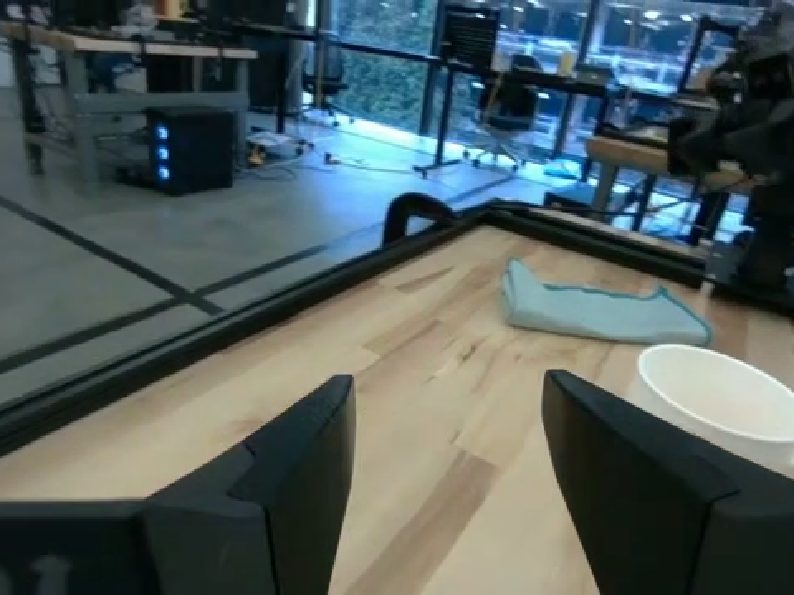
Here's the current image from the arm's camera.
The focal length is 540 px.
Toward the white mug: must the cloth at <554, 308> shift left or right in the frame?
right
Is the white mug a place that the cloth at <554, 308> reaches by moving closer to the camera or farther from the camera?
closer
